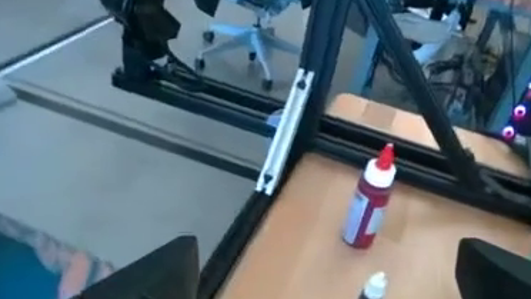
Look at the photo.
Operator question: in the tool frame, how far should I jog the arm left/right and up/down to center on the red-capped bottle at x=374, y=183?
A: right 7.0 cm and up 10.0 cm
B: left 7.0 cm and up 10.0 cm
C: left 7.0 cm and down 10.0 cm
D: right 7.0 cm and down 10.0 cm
D
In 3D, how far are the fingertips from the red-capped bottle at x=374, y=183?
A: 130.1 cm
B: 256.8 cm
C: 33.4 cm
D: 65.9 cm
C
